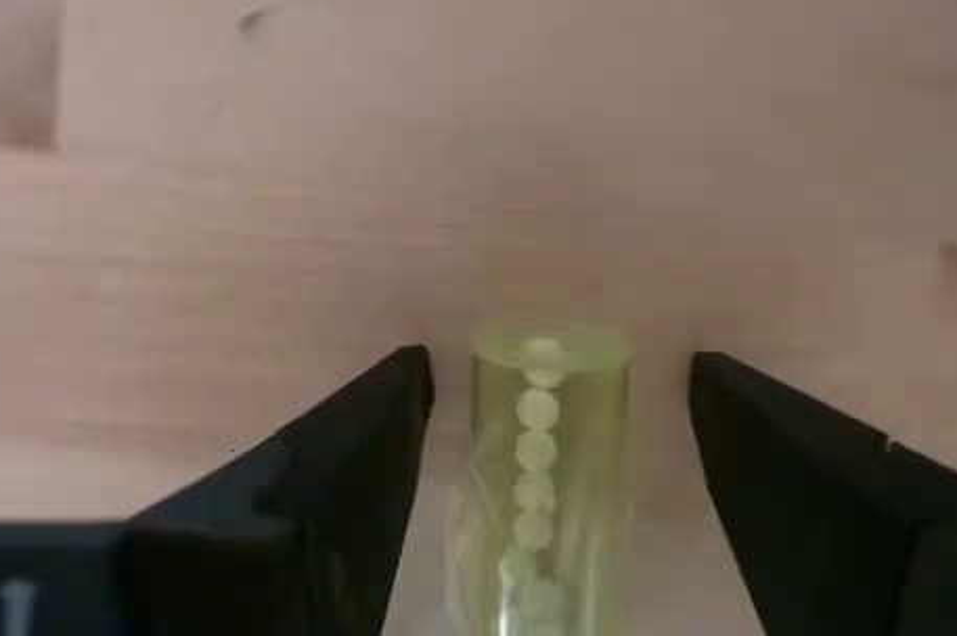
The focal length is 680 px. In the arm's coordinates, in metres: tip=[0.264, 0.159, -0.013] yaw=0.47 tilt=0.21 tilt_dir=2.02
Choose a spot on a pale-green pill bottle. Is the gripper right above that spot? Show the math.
Pale-green pill bottle: pixel (545, 459)
Going straight down, the gripper lands at: (566, 378)
Gap right in the picture ≈ -0.003 m
Gap up in the picture ≈ -0.012 m
Picture right, in the arm's axes = (cos(yaw), sin(yaw)) = (cos(0.47), sin(0.47)) = (0.892, 0.453)
Picture up, in the arm's axes = (-sin(yaw), cos(yaw)) = (-0.453, 0.892)
Move = gap right × picture right + gap up × picture up = -0.003 × (0.892, 0.453) + (-0.012) × (-0.453, 0.892) = (0.003, -0.012) m
Target = tip + move = (0.264, 0.159) + (0.003, -0.012) = (0.267, 0.147) m
Distance to move = √(0.003² + (-0.012)²) = 0.012 m
Lined up (within 0.02 m)? 0.012 < 0.02, so yes
